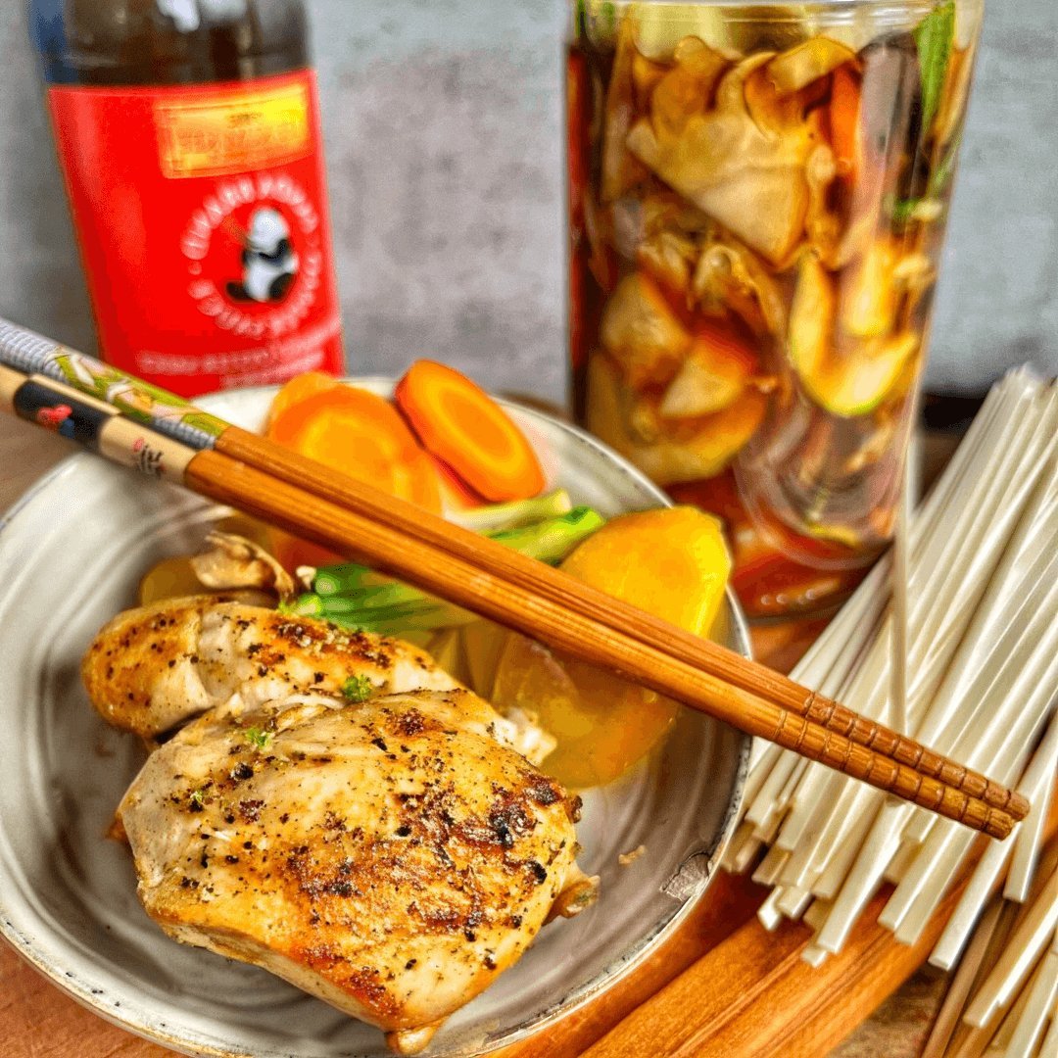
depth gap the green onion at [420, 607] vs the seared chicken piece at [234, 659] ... 5.0 cm
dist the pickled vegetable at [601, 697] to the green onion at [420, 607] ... 4.9 cm
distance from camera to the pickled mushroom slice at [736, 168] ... 30.0 cm
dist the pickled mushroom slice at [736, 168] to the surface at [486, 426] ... 8.5 cm
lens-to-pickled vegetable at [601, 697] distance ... 29.9 cm
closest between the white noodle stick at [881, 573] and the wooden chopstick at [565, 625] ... the wooden chopstick
